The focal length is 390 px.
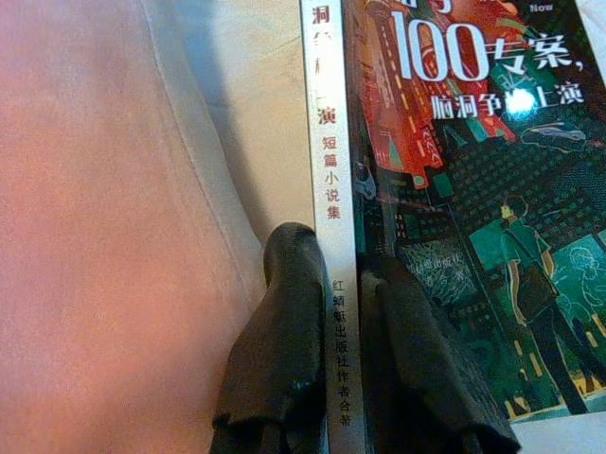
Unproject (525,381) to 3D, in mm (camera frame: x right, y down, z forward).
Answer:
(68, 48, 117)

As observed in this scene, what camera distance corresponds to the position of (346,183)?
0.091m

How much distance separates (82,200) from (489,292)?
0.129 meters

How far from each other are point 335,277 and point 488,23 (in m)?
0.124

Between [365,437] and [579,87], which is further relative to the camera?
[579,87]

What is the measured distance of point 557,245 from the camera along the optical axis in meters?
0.124

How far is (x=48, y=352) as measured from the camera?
0.316ft

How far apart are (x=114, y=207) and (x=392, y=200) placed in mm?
87

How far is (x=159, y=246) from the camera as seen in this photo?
11.4cm

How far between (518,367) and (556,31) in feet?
0.411

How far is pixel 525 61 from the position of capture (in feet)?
0.469

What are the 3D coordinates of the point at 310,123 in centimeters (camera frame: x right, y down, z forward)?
(0.1, -2.5, 9.4)

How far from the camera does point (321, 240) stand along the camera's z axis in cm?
8.9

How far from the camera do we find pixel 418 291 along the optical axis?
0.236 ft

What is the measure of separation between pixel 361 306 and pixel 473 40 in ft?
0.383

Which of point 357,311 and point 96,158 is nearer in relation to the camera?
point 357,311

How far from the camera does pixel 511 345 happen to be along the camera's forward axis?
0.119 metres

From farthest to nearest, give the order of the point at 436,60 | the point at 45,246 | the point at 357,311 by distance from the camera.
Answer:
the point at 436,60
the point at 45,246
the point at 357,311

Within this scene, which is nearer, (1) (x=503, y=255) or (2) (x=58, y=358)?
(2) (x=58, y=358)

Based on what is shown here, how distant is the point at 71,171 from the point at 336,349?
0.098 meters

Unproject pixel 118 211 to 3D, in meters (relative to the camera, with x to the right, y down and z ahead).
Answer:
(-0.058, -0.005, 0.118)

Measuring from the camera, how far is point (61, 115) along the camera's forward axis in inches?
5.00

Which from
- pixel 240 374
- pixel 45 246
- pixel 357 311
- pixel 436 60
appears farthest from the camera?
pixel 436 60
